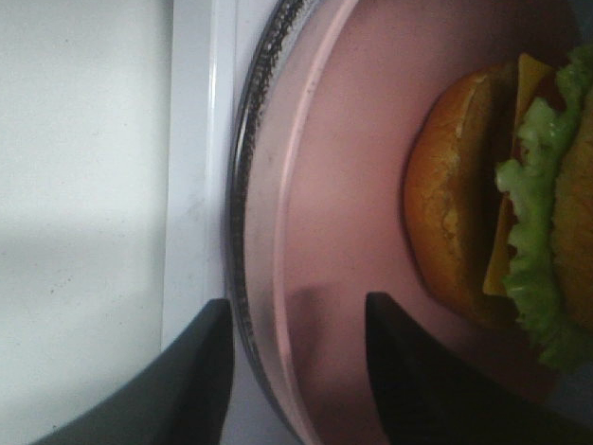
Q1. From this vantage point, how far off is the round pink plate at (351, 137)? I need it in millimeters. Tell me briefly.
A1. Depth: 157 mm.

Q2. From this vantage point, how far off is point (516, 290)? I need it in millimeters. Tell me briefly.
A2. Depth: 139 mm.

Q3. From this vantage point, how far off is the burger at (465, 213)? I need it in millimeters. Tell me briefly.
A3. Depth: 160 mm.

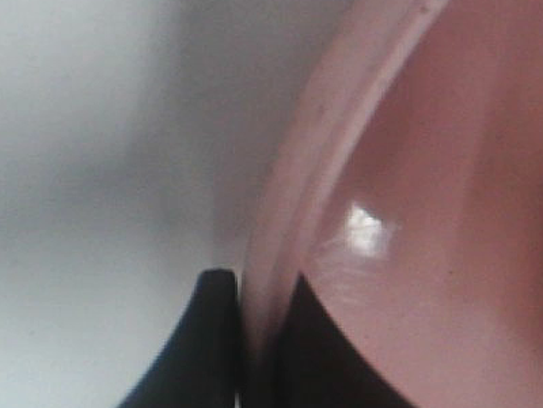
Q4. From this vantage point, how far off is the round pink plate at (440, 178)? I need it in millimeters. Tell me briefly.
A4. Depth: 129 mm.

Q5. From this vantage point, how far off is point (63, 105)? I need it in millimeters. Tell me briefly.
A5. Depth: 117 mm.

Q6. From this vantage point, how far off is point (521, 178)? I need it in millimeters. Tell me briefly.
A6. Depth: 134 mm.

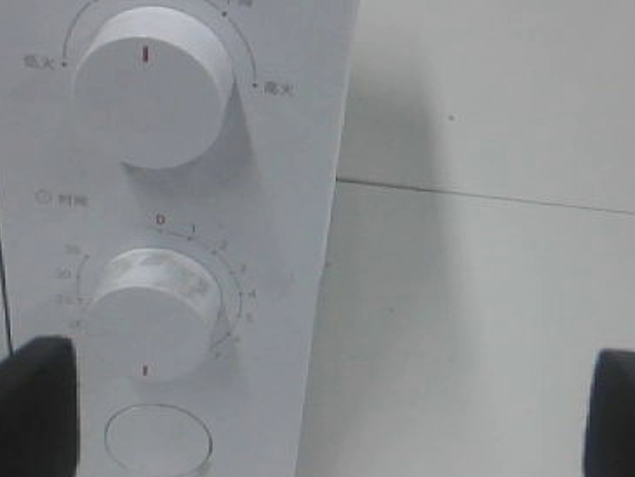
Q7. From this vantage point, how far off is the knobs at (147, 89)? I need it in millimeters. Tell me briefly.
A7. Depth: 204 mm.

Q8. From this vantage point, how far off is point (247, 406)? I need it in millimeters. Tell me briefly.
A8. Depth: 288 mm.

Q9. From this vantage point, how far off is point (568, 446)? I need it in millimeters. Tell me briefly.
A9. Depth: 379 mm.

